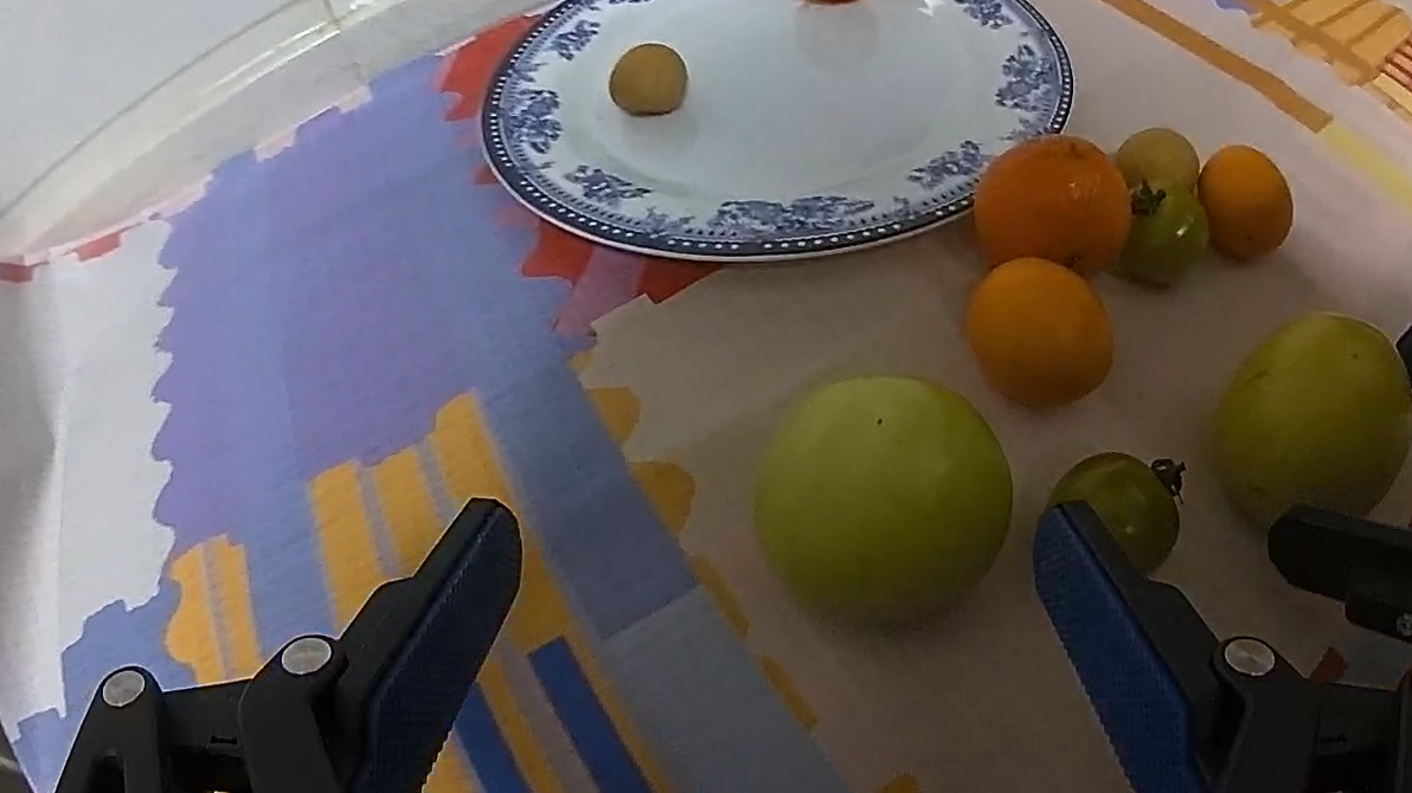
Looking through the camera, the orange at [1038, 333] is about 152 millimetres away.
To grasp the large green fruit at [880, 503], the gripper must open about 47 millimetres.
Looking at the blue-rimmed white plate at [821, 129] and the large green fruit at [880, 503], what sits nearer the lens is the large green fruit.
